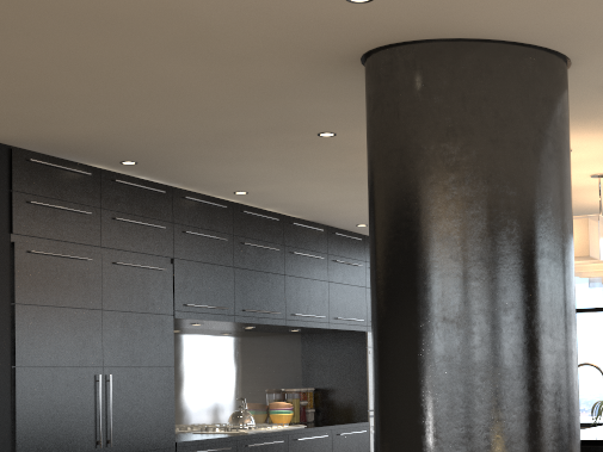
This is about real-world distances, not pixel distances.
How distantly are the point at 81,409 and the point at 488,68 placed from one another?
327cm

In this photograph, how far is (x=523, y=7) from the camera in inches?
152

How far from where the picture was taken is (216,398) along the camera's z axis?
335 inches

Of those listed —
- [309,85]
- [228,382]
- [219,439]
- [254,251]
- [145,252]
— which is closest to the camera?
[309,85]

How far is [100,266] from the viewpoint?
21.0 feet

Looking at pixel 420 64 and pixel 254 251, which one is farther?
pixel 254 251

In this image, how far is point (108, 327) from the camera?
21.0 ft

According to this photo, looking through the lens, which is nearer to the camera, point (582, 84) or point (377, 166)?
point (377, 166)

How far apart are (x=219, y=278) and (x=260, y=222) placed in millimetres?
737

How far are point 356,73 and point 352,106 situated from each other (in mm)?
557

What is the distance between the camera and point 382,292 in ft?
13.7

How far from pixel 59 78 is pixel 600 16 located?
2.27 meters

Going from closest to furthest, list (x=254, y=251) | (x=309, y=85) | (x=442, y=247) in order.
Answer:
1. (x=442, y=247)
2. (x=309, y=85)
3. (x=254, y=251)

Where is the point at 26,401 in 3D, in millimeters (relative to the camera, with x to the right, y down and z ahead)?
(-1492, 958, 5769)

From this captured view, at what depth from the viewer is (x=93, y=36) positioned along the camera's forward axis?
4.14 m

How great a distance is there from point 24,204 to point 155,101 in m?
1.28

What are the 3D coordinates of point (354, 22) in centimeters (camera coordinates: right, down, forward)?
(20, -75, 399)

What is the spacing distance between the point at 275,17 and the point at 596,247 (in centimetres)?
266

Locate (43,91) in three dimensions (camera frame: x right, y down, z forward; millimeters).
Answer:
(-1148, -595, 4870)

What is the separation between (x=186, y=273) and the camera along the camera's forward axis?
282 inches

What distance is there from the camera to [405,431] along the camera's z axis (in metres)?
4.03

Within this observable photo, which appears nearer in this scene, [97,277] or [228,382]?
[97,277]

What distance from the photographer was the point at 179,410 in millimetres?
8072
